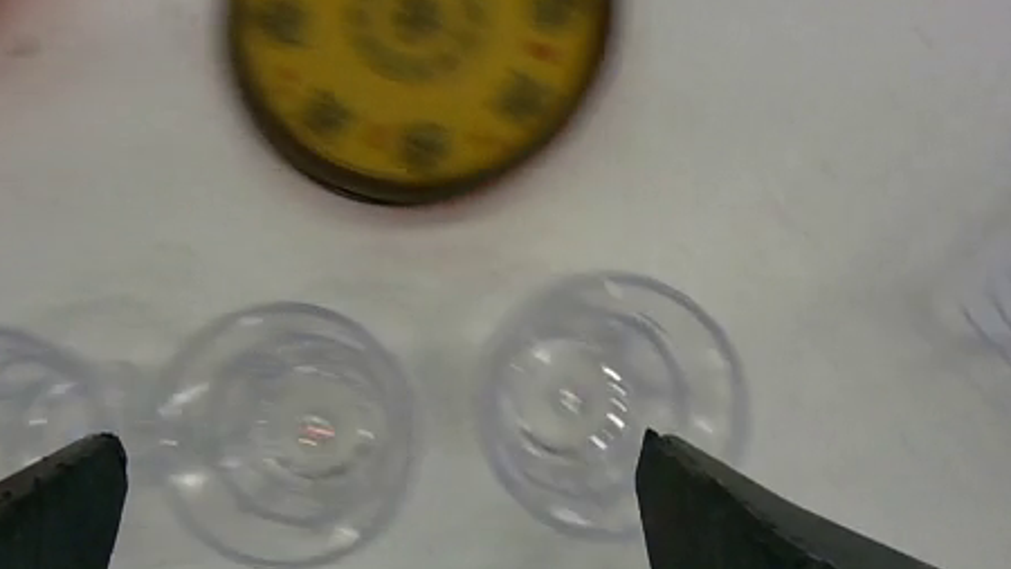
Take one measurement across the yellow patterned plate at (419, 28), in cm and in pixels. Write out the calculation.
Actual size ~ 14.8 cm
Edges: (230, 11), (612, 11)
Size in the image = 612 - 230 = 382 px
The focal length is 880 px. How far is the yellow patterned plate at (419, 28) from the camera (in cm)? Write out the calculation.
Depth = focal length * actual size / size in the image = 880 * 14.8 / 382 = 34.1 cm
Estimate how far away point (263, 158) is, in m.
0.36
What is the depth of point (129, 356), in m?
0.36
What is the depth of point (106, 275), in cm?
36.2
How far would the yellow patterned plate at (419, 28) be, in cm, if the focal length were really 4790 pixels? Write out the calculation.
Depth = focal length * actual size / size in the image = 4790 * 14.8 / 382 = 185.6 cm
